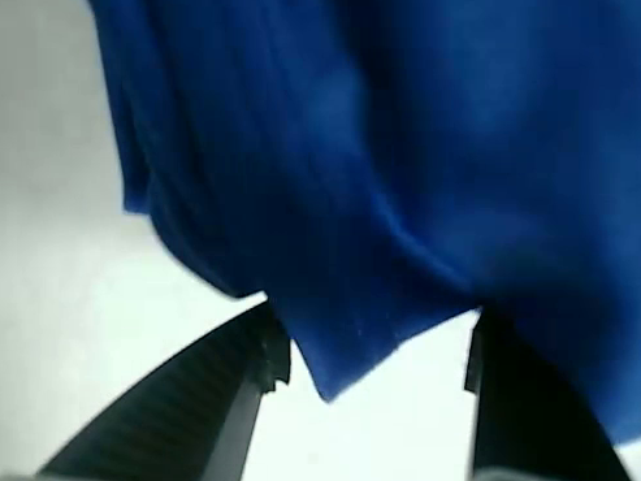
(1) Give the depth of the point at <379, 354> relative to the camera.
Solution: About 5.1 inches from the camera.
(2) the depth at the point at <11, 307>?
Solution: Roughly 5.9 inches from the viewpoint.
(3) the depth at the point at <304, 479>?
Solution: Around 6.8 inches.
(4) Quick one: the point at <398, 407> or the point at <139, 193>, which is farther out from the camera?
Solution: The point at <398, 407> is further away.
